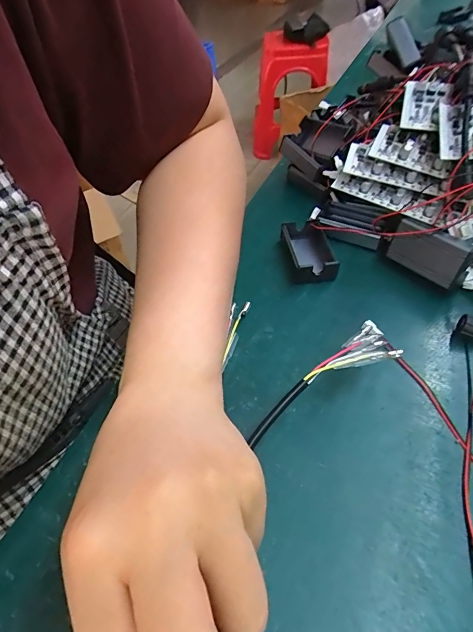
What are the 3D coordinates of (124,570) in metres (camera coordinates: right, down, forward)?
(-0.031, 0.069, 0.102)

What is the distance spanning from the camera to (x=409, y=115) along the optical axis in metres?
0.27

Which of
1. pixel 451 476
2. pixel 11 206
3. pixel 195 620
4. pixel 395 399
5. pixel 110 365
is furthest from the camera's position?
pixel 110 365

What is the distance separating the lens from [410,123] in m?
0.26

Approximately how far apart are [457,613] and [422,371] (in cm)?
11.3

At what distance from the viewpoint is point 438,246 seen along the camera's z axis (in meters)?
0.24

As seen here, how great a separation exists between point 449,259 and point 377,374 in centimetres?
9.2

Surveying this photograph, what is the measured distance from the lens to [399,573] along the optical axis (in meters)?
0.15

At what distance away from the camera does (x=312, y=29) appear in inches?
55.40

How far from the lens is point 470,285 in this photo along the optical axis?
9.83 inches

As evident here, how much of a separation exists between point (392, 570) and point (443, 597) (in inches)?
0.79

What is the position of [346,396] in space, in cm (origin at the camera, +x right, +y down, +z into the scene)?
(6.2, 4.5, 21.0)

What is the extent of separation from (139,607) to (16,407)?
98 mm

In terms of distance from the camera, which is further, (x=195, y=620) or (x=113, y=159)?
(x=113, y=159)

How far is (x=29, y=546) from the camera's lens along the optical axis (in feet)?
0.55

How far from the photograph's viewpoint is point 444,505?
0.17 meters

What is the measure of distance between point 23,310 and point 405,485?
0.19 m

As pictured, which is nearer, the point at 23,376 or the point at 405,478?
the point at 23,376

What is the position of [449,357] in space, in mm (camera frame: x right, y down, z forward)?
(127, 25, 222)

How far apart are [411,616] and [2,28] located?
0.26 metres

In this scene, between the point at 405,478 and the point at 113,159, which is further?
the point at 113,159

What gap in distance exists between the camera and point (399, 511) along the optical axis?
17.0cm

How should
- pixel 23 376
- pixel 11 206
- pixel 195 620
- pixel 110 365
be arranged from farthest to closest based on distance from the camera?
pixel 110 365, pixel 23 376, pixel 11 206, pixel 195 620
